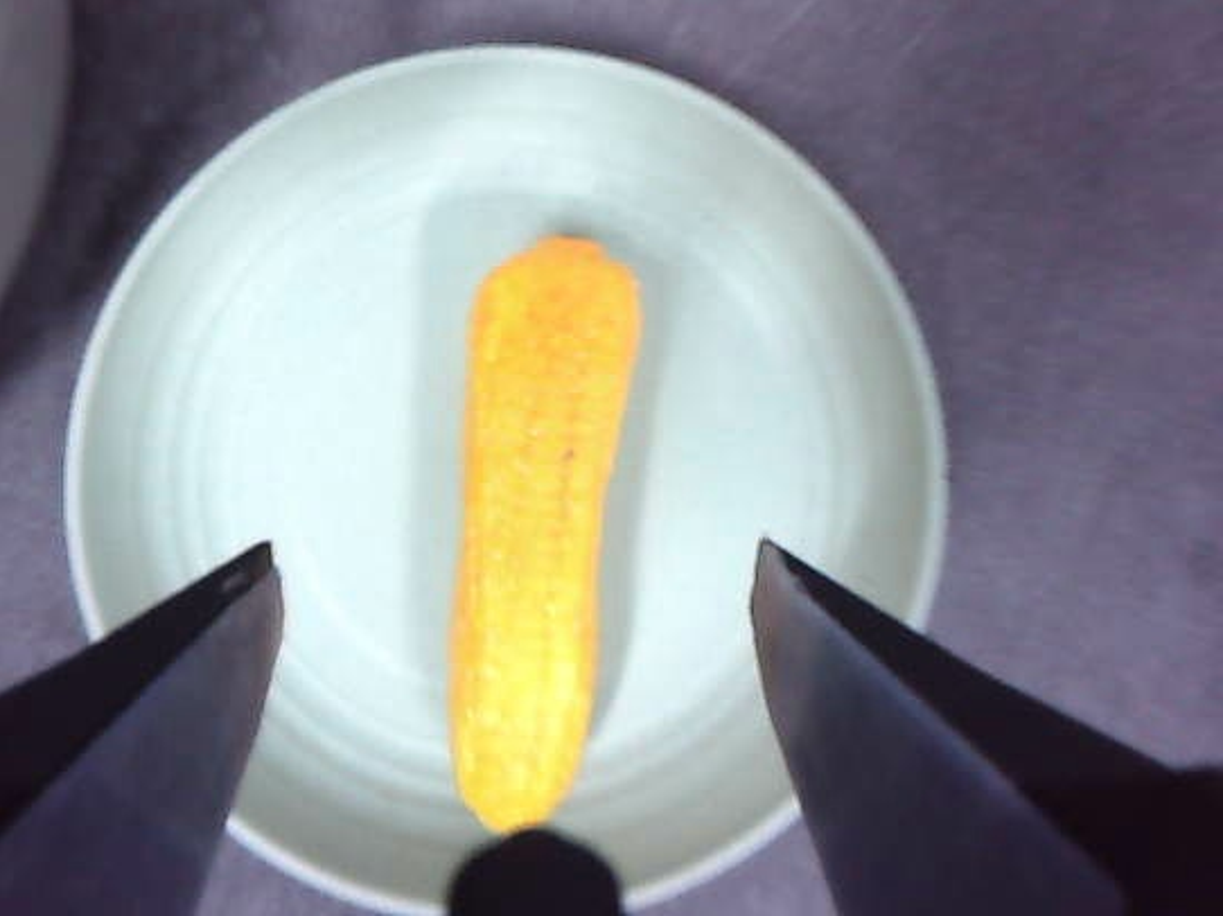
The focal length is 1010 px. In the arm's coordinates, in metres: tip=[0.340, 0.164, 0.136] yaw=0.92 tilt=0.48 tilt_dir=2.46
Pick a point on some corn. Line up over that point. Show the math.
Corn: pixel (544, 513)
Going straight down, the gripper lands at: (507, 534)
Error right in the picture ≈ 0.009 m
Error up in the picture ≈ 0.004 m
Picture right, in the arm's axes = (cos(yaw), sin(yaw)) = (cos(0.92), sin(0.92)) = (0.606, 0.796)
Picture up, in the arm's axes = (-sin(yaw), cos(yaw)) = (-0.796, 0.606)
Move = error right × picture right + error up × picture up = 0.009 × (0.606, 0.796) + 0.004 × (-0.796, 0.606) = (0.002, 0.010) m
New position = tip + move = (0.340, 0.164) + (0.002, 0.010) = (0.342, 0.174) m
Distance to move = √(0.002² + 0.010²) = 0.010 m
Lined up to begin with (within 0.02 m)? 0.010 < 0.02, so yes
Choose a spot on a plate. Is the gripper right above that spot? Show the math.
Plate: pixel (233, 377)
Going straight down, the gripper lands at: (507, 534)
Error right in the picture ≈ -0.068 m
Error up in the picture ≈ 0.036 m
Picture right, in the arm's axes = (cos(yaw), sin(yaw)) = (cos(0.92), sin(0.92)) = (0.606, 0.796)
Picture up, in the arm's axes = (-sin(yaw), cos(yaw)) = (-0.796, 0.606)
Move = error right × picture right + error up × picture up = -0.068 × (0.606, 0.796) + 0.036 × (-0.796, 0.606) = (-0.070, -0.032) m
New position = tip + move = (0.340, 0.164) + (-0.070, -0.032) = (0.270, 0.132) m
Distance to move = √((-0.070)² + (-0.032)²) = 0.077 m
Lined up (within 0.02 m)? 0.077 ≥ 0.02, so no
